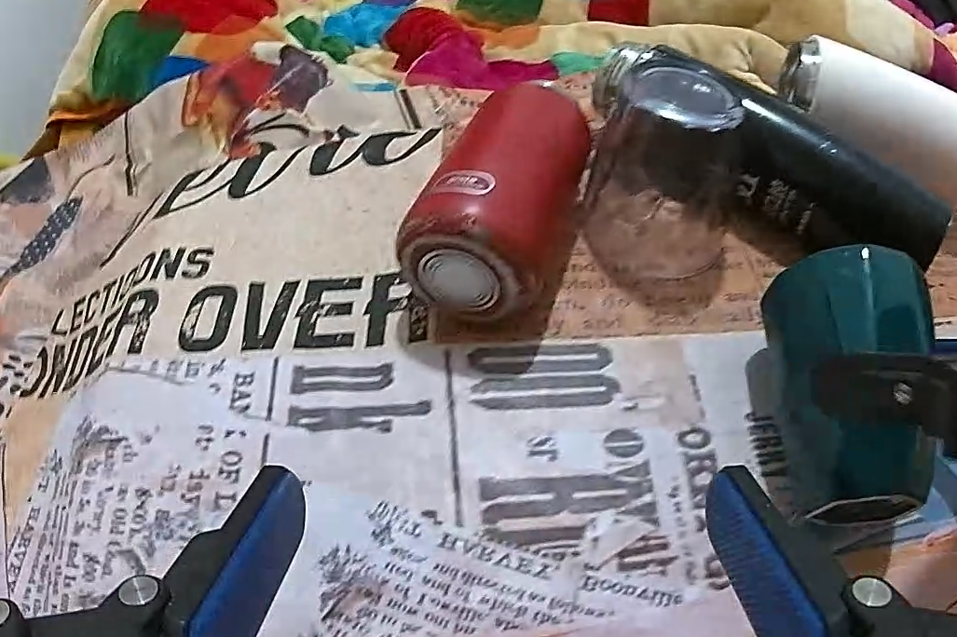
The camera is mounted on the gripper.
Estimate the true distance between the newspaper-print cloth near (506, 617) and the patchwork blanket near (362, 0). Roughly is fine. 84 cm
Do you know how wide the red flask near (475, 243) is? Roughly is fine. 6 cm
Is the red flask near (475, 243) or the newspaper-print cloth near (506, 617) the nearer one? the newspaper-print cloth
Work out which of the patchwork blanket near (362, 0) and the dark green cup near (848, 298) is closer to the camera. the dark green cup
